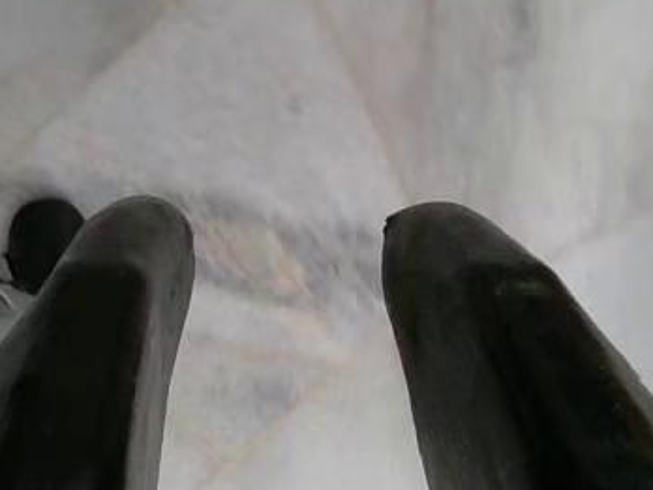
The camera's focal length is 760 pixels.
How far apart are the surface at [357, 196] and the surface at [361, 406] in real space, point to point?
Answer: Looks like 18.2 cm.
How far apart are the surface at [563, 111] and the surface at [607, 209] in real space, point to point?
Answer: Looks like 9.6 cm.
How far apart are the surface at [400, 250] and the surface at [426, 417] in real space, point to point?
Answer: Looks like 2.1 cm.
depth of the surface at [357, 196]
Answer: Around 66.1 cm.
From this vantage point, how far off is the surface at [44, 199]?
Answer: Around 60.6 cm.
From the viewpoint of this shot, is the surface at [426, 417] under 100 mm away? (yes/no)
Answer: Yes
